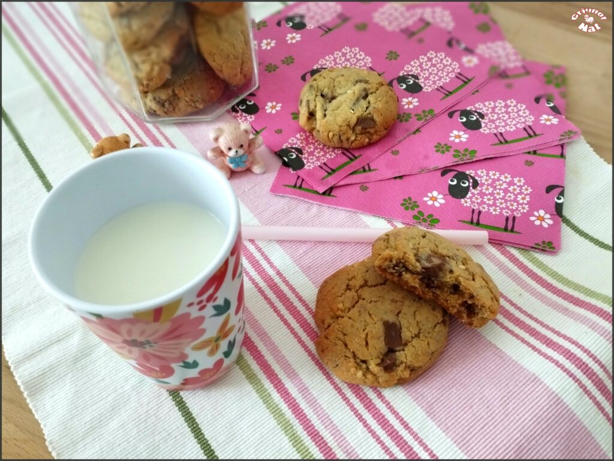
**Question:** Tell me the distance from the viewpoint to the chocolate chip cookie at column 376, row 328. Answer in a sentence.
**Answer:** The chocolate chip cookie at column 376, row 328 lies at roughly 0.312 meters from the camera.

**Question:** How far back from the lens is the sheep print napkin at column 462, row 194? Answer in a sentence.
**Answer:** Seen from the camera, the sheep print napkin at column 462, row 194 lies at a depth of 0.380 meters.

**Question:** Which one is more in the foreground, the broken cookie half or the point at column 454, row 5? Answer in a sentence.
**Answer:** In the depth comparison of the broken cookie half and the point at column 454, row 5, the closer one is the broken cookie half.

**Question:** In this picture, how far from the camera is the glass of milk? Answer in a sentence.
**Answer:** The glass of milk is at a depth of 0.280 meters.

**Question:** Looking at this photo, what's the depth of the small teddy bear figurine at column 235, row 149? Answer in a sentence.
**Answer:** The depth of the small teddy bear figurine at column 235, row 149 is 0.378 meters.

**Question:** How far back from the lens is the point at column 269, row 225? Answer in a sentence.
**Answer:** The camera's distance to the point at column 269, row 225 comes out to 0.370 meters.

